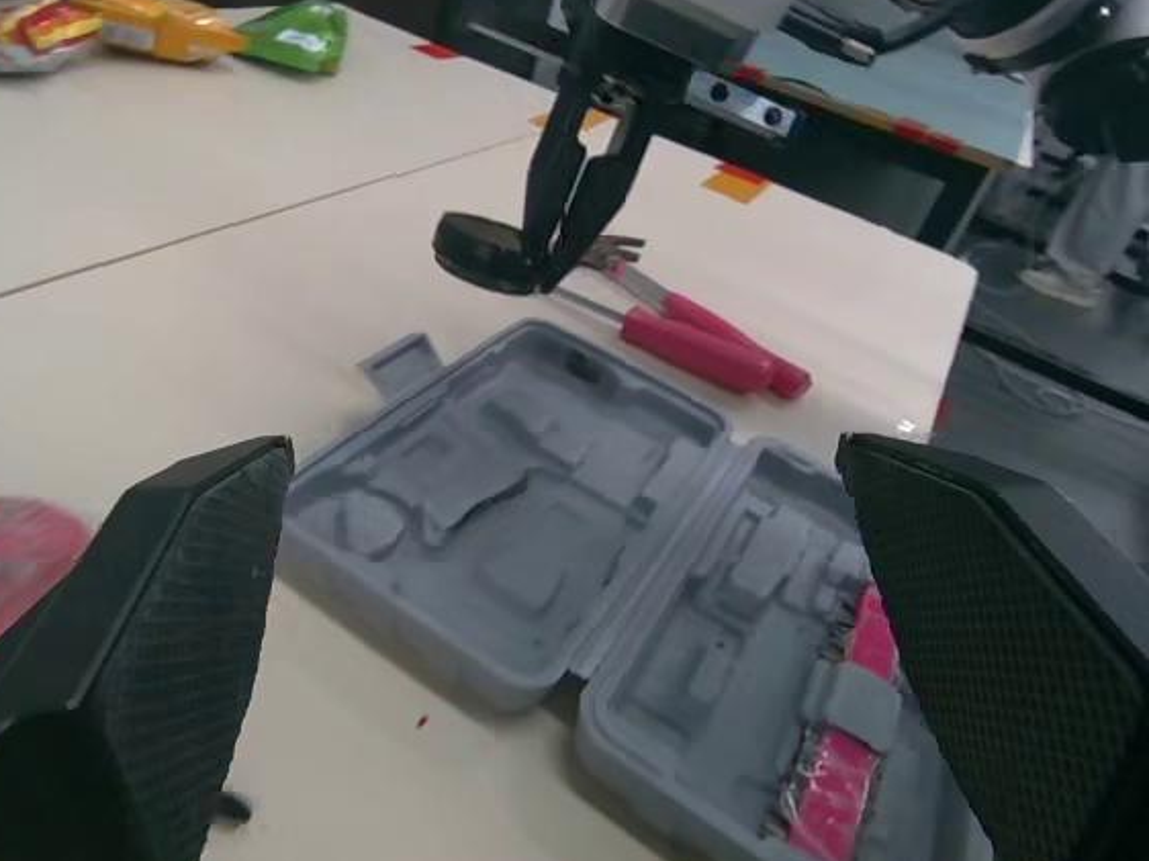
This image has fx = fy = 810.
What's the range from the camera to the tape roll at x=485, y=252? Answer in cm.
About 31.1 cm from the camera.
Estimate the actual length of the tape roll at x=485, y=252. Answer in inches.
close to 1.6 in
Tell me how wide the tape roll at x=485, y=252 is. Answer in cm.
Somewhere near 2.9 cm.
